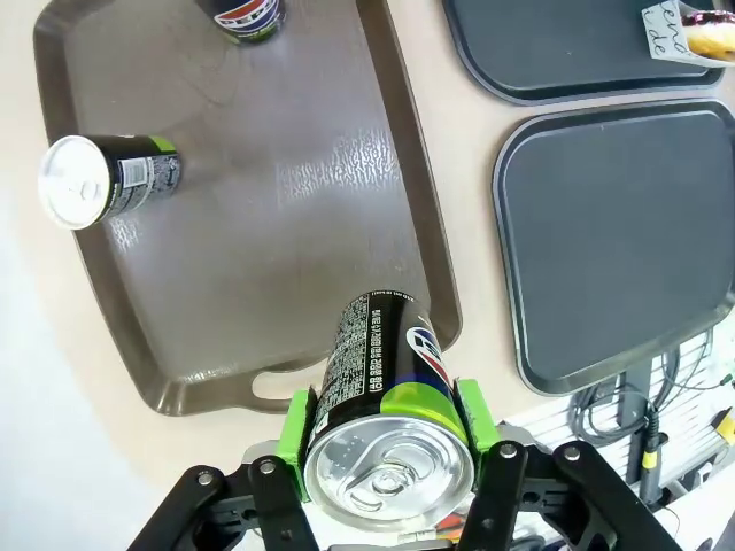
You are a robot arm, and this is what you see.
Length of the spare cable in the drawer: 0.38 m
(1) how far is it the spot at (602, 18) to the brown tray at (264, 206)
In inches, please. No need to be exact. Just the number.
Solution: 14
(2) If I'm looking through this camera, how far away is the black Pepsi can at (386, 380)? In inches, please. No need to be exact. Just the number.
Solution: 5
(3) what depth is the brown tray at (264, 206) at
In inches, please. No need to be exact. Just the number.
Solution: 12
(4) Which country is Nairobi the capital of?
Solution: Kenya
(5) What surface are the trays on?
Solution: The trays are on a pale, cream-coloured tabletop.
(6) If I drew a straight line from the black Pepsi can at (386, 380) to the spot at (93, 77), how long would it be? In inches, please. No need to be exact. Just the number.
Solution: 13
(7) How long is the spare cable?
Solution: The spare cable is 0.38 m long.
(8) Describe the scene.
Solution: A gripper with green fingertips holds a dark drink can near the edge of a large brown tray, which has two more cans on it. To the right are two dark grey trays, one with a pastry-like item in a paper holder. Cables and other equipment are visible at the lower right.
